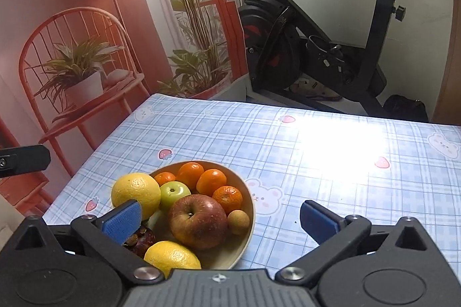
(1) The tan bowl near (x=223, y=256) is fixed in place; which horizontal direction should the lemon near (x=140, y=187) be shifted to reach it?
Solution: right
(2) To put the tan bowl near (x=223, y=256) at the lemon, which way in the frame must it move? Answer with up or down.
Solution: up
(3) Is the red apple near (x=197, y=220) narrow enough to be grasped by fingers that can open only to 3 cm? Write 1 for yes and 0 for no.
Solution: 0
